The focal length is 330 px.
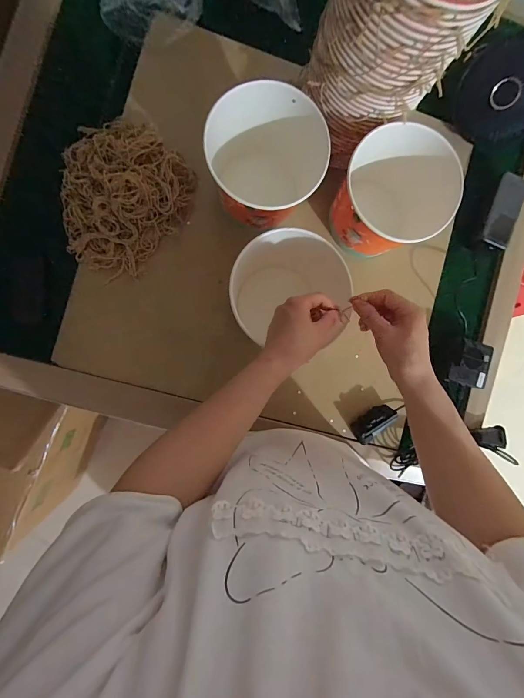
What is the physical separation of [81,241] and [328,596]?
0.54 m

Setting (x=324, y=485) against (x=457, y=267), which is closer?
(x=324, y=485)

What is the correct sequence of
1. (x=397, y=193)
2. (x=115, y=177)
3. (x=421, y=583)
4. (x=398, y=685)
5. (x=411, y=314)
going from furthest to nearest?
1. (x=397, y=193)
2. (x=115, y=177)
3. (x=411, y=314)
4. (x=421, y=583)
5. (x=398, y=685)

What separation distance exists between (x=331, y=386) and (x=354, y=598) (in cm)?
64.9

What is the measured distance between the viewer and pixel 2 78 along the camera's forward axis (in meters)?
0.49

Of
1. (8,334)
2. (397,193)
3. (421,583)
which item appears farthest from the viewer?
(397,193)

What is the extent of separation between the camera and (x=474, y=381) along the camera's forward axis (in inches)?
22.21

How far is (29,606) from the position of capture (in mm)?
205

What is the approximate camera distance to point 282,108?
438 mm

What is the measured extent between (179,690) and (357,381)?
0.71 m

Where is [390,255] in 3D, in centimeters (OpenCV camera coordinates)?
(23.3, -17.1, 59.4)

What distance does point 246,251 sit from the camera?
1.375 feet

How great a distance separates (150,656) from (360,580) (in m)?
0.13

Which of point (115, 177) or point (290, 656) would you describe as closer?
point (290, 656)

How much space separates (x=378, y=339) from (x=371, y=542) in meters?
0.21

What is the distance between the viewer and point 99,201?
18.21 inches

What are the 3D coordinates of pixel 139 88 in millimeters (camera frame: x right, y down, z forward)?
(-197, -420, 526)

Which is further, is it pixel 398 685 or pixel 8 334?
pixel 8 334

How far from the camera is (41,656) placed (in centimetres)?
16.0

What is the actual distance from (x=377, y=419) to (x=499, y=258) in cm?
37.3

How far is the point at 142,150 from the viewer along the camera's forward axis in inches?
18.64

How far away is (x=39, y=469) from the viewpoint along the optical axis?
0.80 metres

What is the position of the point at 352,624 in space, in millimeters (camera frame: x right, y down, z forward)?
(51, 156, 184)
